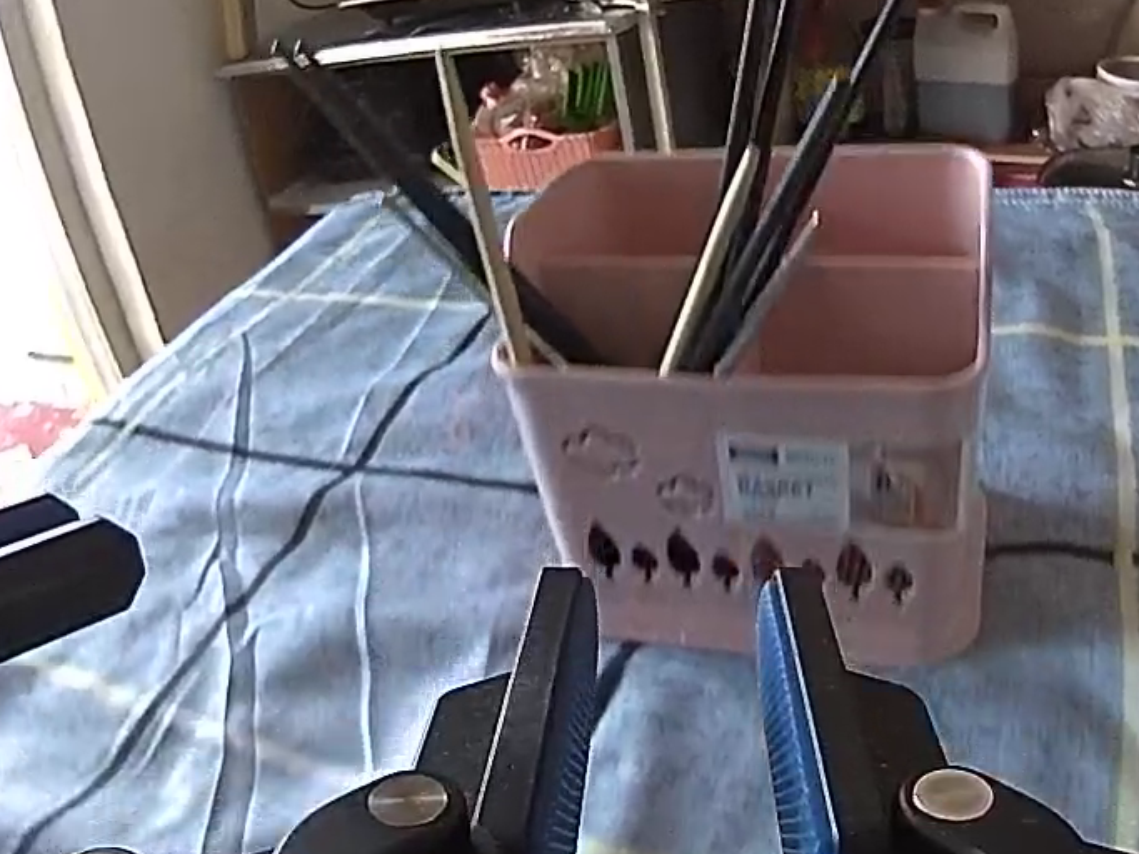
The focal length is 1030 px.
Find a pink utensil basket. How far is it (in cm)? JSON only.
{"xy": [837, 456], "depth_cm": 29.0}
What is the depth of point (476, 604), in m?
0.37
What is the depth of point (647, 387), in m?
0.29
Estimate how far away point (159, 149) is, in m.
1.46
